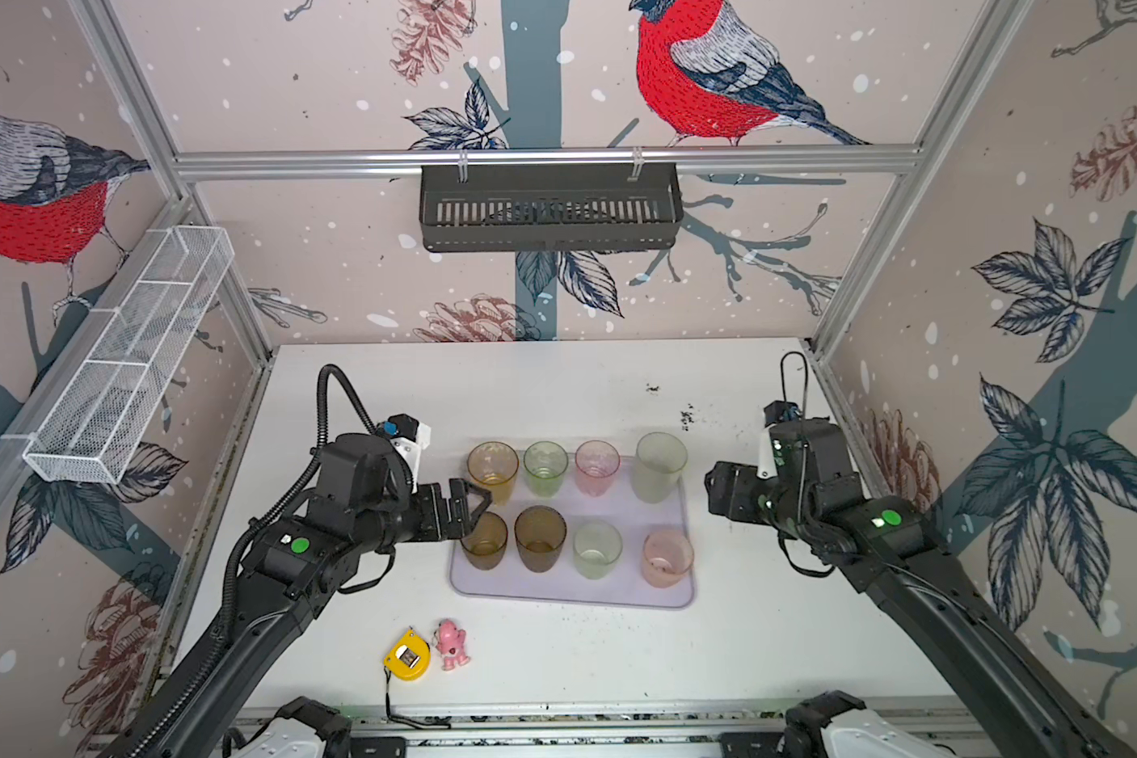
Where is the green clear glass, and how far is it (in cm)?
(545, 463), 100.2 cm
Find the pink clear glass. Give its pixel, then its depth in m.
(598, 463), 1.019 m
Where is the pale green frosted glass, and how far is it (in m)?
(660, 457), 0.931 m
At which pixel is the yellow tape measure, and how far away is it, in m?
(407, 656), 0.816 m
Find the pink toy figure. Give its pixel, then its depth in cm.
(449, 638), 83.0 cm
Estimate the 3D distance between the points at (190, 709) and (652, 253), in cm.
98.9
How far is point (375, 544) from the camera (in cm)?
61.1
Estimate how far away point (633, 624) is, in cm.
86.2
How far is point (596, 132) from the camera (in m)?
0.94
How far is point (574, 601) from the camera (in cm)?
88.7
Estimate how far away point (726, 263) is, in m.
1.13
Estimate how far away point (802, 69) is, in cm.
86.4
